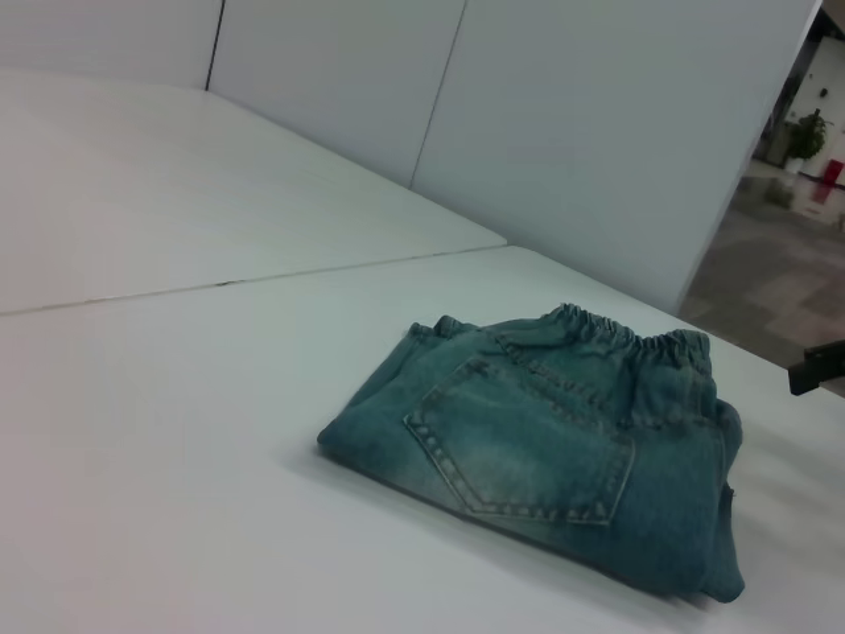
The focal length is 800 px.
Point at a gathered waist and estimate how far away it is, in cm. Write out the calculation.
Position in the image: (621, 344)
Edge pixels: (552, 312), (707, 354)
Size in the image = √((707 - 552)² + (354 - 312)²) = 161 px
True size ≈ 11.4 cm
Depth = focal length · true size / size in the image = 800 · 11.4 / 161 = 56.6 cm
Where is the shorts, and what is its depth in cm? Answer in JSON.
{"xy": [555, 451], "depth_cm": 46.4}
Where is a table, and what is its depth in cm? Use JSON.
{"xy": [173, 437], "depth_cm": 41.5}
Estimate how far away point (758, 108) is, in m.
0.859
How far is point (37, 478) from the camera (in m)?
0.358
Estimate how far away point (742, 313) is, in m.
3.994
